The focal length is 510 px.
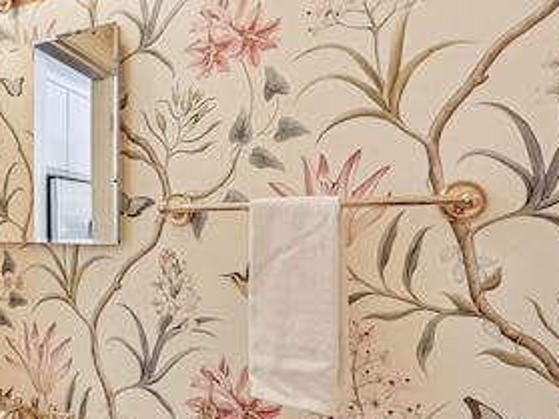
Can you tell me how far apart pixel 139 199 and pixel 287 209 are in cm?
35

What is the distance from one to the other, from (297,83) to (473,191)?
1.13ft

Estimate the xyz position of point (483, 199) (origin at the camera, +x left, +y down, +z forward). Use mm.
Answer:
(-297, -10, 925)

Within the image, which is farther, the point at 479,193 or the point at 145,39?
the point at 145,39

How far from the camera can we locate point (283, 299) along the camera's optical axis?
2.94 ft

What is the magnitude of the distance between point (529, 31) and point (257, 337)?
2.07 feet

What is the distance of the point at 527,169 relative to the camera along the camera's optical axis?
3.02 ft

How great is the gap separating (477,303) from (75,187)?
812 mm

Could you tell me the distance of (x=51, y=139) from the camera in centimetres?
114

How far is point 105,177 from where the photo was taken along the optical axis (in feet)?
3.55

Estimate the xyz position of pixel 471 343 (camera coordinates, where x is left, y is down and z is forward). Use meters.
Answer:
(-0.29, 0.22, 0.92)

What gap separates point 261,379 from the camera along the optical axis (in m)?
0.90

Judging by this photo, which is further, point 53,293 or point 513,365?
point 53,293

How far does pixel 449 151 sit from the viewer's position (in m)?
0.94

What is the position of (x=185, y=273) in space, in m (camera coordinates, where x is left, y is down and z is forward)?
(0.20, 0.13, 1.04)

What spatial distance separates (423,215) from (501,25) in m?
0.31

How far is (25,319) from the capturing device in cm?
114

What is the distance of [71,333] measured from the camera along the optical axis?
1097 mm

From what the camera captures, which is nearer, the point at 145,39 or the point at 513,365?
the point at 513,365

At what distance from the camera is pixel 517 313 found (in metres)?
0.91

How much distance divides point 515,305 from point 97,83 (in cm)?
89
